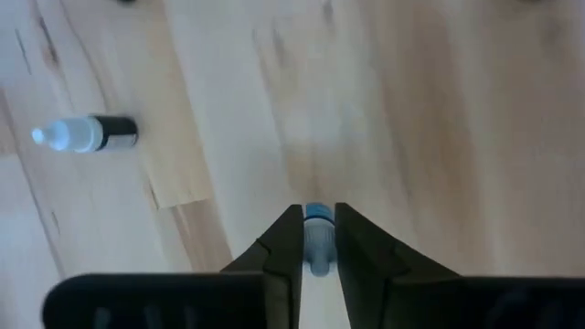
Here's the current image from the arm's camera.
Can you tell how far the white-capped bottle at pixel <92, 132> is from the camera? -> About 5.6 inches.
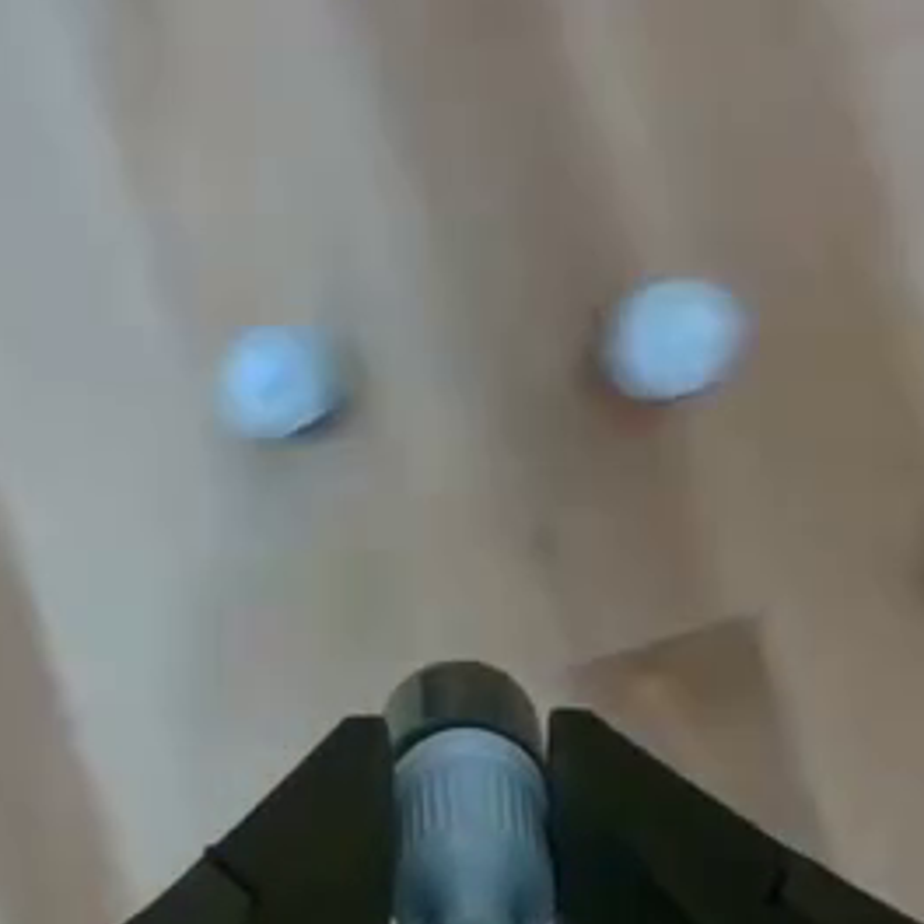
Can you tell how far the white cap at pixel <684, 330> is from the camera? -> About 6.7 inches.
